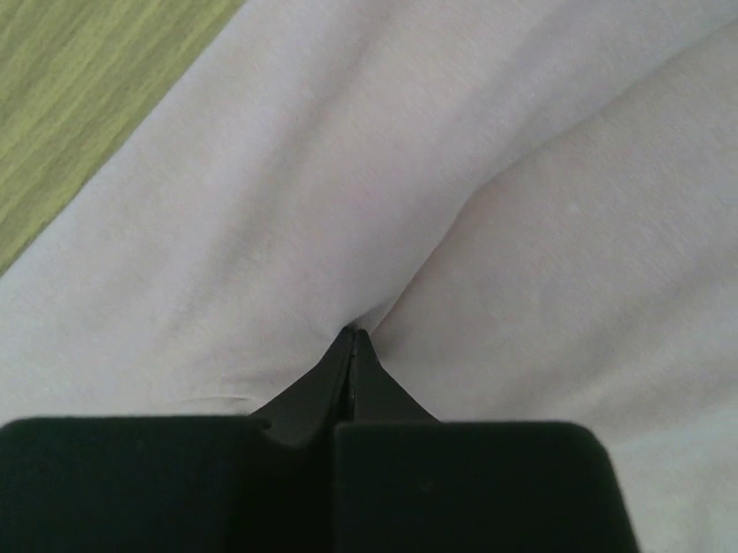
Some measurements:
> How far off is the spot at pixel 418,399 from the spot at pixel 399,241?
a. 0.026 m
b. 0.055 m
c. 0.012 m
b
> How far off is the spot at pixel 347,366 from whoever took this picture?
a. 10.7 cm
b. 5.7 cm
a
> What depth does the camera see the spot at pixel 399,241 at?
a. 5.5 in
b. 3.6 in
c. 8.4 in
a
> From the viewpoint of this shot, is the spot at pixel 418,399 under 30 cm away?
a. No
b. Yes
b
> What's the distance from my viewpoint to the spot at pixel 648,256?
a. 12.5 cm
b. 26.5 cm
a
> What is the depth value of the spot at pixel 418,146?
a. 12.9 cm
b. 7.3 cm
a
